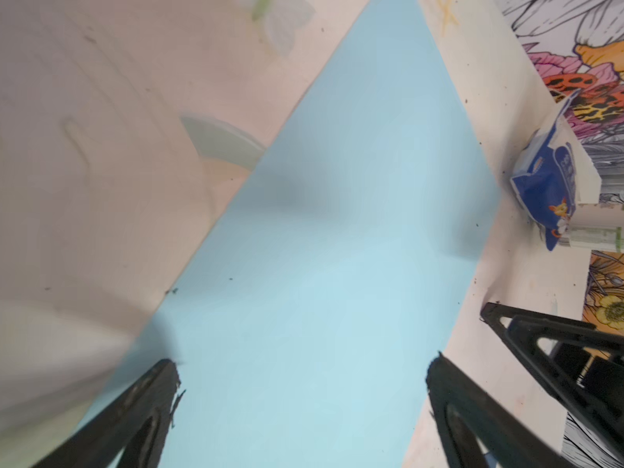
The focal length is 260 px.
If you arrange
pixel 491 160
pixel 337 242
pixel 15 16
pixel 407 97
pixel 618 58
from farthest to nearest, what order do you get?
pixel 618 58 → pixel 491 160 → pixel 407 97 → pixel 337 242 → pixel 15 16

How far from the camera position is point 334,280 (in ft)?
0.48

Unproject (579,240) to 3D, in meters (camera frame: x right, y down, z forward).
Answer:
(0.306, 0.007, 0.308)

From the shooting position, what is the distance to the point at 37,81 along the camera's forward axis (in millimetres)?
73

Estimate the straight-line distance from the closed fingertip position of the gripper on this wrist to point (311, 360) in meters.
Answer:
0.05

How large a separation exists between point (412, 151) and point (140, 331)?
0.567 feet

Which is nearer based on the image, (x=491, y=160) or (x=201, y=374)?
(x=201, y=374)

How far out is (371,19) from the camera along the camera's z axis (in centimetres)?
14.4

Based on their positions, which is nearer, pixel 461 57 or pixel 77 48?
pixel 77 48

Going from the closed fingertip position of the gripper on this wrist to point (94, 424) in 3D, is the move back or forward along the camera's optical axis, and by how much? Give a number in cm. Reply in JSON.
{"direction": "back", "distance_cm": 3.1}

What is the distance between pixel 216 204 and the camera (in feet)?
0.35

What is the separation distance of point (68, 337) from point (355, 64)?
0.17 meters

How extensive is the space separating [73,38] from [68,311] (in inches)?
3.12

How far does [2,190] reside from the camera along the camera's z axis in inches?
2.82

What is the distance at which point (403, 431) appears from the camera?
199 millimetres

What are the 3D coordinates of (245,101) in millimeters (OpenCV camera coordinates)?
(-28, -52, 108)

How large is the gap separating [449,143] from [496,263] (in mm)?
140

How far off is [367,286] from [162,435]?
0.380 feet

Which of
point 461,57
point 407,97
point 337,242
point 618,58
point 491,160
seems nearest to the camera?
point 337,242

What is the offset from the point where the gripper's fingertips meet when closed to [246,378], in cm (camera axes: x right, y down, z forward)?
(-2.8, 1.4, 2.5)

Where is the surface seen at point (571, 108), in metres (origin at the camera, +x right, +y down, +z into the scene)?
(0.355, -0.162, 0.363)

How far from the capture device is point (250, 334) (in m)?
0.12

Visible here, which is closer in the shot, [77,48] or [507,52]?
[77,48]

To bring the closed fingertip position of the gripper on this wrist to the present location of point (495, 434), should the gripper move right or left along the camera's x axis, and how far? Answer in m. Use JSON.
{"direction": "right", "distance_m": 0.047}

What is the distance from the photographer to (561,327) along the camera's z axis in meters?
0.17

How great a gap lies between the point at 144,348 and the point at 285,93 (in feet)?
0.37

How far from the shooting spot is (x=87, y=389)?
0.288 ft
